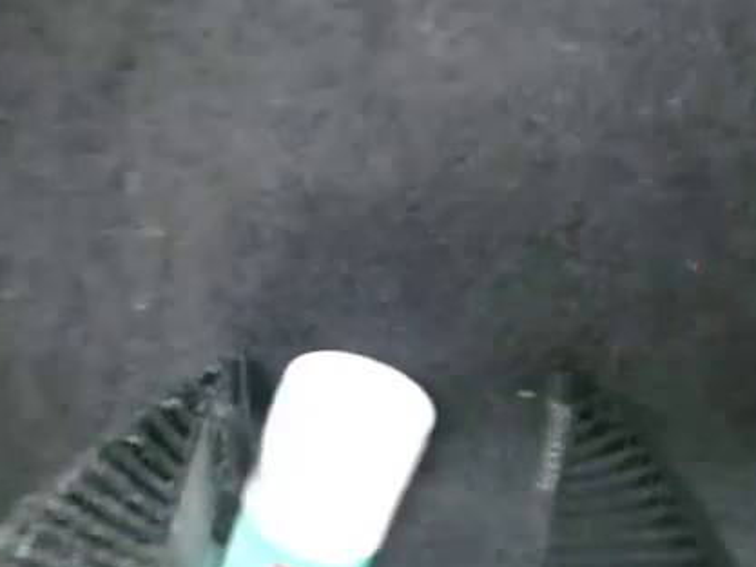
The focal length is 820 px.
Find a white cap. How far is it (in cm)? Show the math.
Location: (348, 422)
Endpoints: (296, 555), (373, 361)
Span in pixels = sqrt((373 - 296)^2 + (555 - 361)^2) = 209 px
Real span ≈ 3.0 cm
Distance from the camera = focal length * real span / span in pixels = 820 * 3.0 / 209 = 11.8 cm
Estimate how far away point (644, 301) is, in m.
0.112
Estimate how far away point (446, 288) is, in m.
0.113
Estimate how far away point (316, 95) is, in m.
0.104
